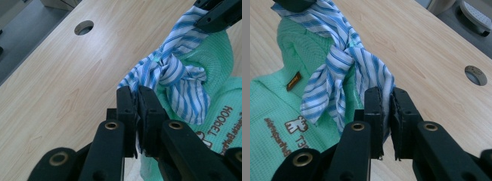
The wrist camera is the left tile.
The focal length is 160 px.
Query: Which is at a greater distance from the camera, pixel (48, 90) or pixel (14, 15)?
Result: Pixel (14, 15)
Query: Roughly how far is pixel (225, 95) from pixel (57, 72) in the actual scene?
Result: 0.289 m
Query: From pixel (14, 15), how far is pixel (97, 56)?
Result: 1.104 m
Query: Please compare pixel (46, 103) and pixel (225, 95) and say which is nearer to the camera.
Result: Pixel (225, 95)
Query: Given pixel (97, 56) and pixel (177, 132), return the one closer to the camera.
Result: Pixel (177, 132)
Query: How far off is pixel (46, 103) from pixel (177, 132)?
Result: 0.281 m
